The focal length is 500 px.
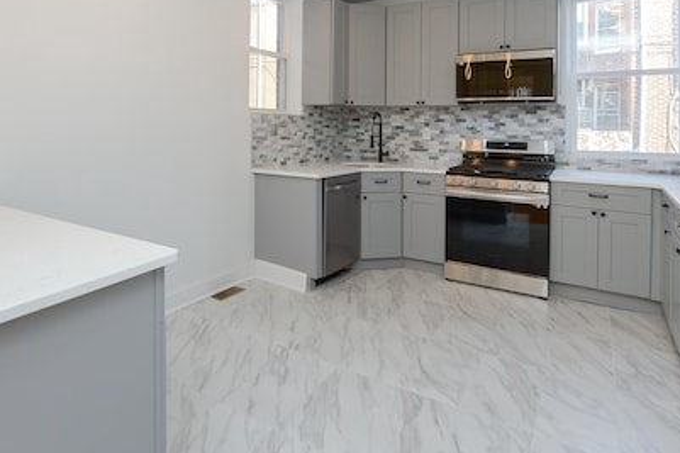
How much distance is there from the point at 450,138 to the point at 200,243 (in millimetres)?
2582

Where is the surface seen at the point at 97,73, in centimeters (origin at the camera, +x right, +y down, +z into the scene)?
(-137, -86, 262)

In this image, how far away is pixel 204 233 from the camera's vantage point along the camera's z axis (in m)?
3.56

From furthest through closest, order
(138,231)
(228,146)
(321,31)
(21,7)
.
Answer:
(321,31), (228,146), (138,231), (21,7)

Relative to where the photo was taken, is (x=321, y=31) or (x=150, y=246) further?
(x=321, y=31)

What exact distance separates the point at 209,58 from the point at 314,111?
1478 millimetres

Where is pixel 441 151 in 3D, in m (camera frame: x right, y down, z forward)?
(0.95, -0.73, 4.87)

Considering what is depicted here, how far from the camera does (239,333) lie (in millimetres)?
3057

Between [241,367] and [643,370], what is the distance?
2070 millimetres

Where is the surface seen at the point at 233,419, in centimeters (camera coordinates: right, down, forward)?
(-47, 82, 219)

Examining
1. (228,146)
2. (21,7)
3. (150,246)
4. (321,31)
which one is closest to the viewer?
(150,246)

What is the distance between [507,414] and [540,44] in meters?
2.94

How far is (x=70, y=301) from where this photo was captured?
118 centimetres

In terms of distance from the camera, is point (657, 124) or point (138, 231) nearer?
point (138, 231)

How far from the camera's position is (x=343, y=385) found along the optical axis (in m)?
2.53

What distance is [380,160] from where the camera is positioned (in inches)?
203

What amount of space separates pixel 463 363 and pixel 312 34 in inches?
119

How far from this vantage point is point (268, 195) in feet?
13.0

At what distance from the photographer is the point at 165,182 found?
316 cm

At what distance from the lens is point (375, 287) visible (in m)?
4.06

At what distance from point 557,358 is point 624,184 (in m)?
1.40

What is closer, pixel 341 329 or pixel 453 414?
pixel 453 414

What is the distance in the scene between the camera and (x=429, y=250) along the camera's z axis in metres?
4.43
